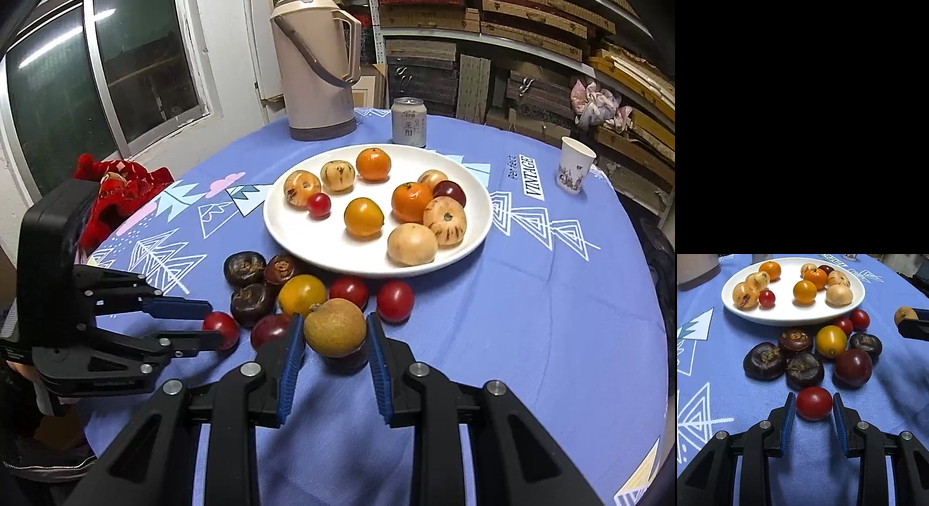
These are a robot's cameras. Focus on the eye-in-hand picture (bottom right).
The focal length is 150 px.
**Question:** How wide must the gripper open to fit around the dark plum located at <853, 366> in cm?
**Answer:** 4.0 centimeters

**Question:** Where along the depth axis is the dark plum located at <853, 366>, counting from the camera in cm?
**Answer:** 13.6 centimeters

**Question:** Taking depth into account, what's the distance between the brown round fruit located at <905, 315> and the dark plum located at <853, 366> in cm?
**Answer:** 7.1 centimeters

